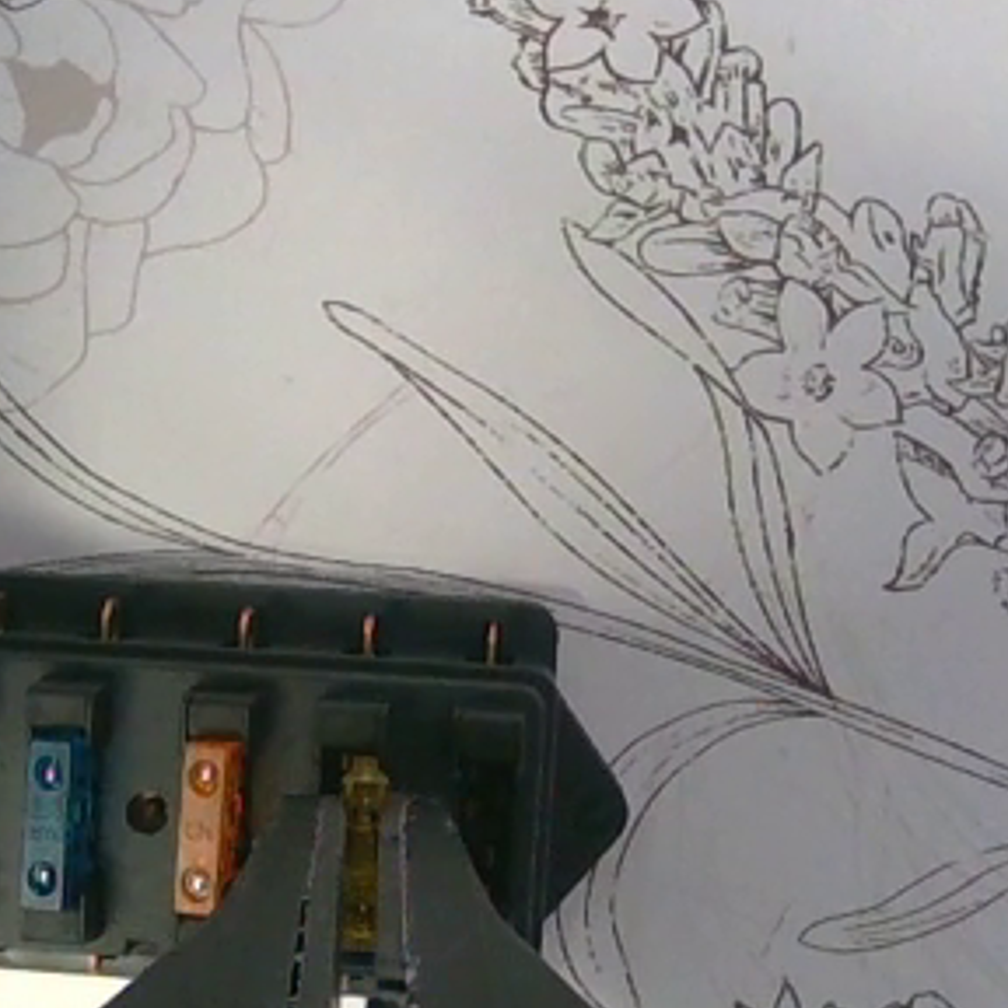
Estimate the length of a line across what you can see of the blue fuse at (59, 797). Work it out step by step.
Physical size ≈ 2.1 cm
Endpoints: (59, 733), (59, 911)
Size in the image = 911 − 733 = 178 px
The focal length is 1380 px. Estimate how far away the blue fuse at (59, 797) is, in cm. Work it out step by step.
Distance = focal length × physical size ÷ size in the image = 1380 × 2.1 ÷ 178 = 16.3 cm
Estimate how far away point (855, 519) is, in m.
0.178
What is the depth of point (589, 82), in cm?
17.6
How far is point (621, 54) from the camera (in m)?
0.176
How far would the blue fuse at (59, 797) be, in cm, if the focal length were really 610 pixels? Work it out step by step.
Distance = focal length × physical size ÷ size in the image = 610 × 2.1 ÷ 178 = 7.2 cm
